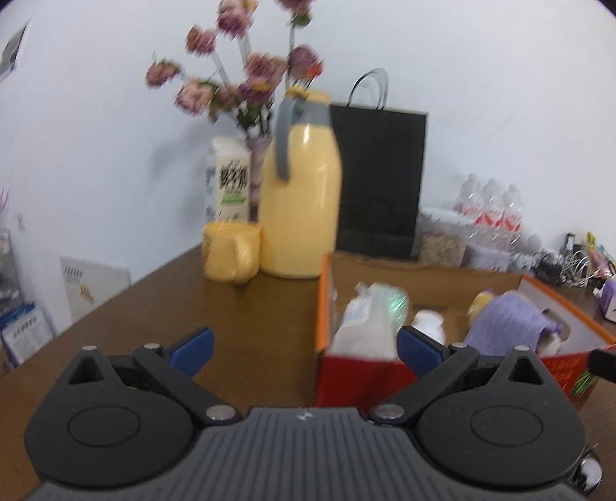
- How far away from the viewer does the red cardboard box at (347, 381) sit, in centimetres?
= 16.9
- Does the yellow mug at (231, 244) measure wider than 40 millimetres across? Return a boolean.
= true
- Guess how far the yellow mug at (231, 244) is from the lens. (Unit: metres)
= 0.412
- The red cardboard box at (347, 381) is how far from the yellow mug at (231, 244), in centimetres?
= 29.5
